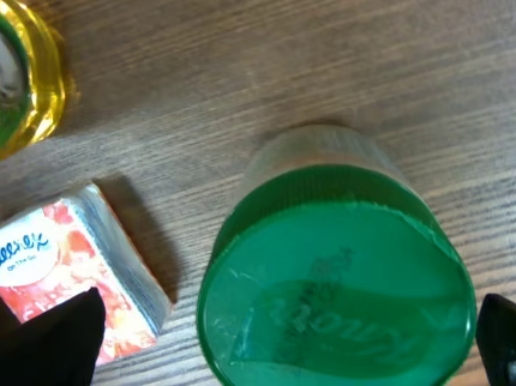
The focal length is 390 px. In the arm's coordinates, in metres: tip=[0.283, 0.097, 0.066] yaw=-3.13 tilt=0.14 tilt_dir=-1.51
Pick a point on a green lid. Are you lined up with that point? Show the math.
Green lid: pixel (337, 296)
Spot straight below the gripper: (289, 312)
Error right in the image ≈ 0.010 m
Error up in the image ≈ 0.009 m
Image right, in the arm's axes = (cos(yaw), sin(yaw)) = (cos(-3.13), sin(-3.13)) = (-1.000, -0.012)
Image up, in the arm's axes = (-sin(yaw), cos(yaw)) = (0.012, -1.000)
Move = error right · image right + error up · image up = 0.010 · (-1.000, -0.012) + 0.009 · (0.012, -1.000) = (-0.010, -0.009) m
New position = tip + move = (0.283, 0.097) + (-0.010, -0.009) = (0.273, 0.088) m
Distance to move = √((-0.010)² + (-0.009)²) = 0.013 m
Lined up (within 0.02 m)? 0.013 < 0.02, so yes
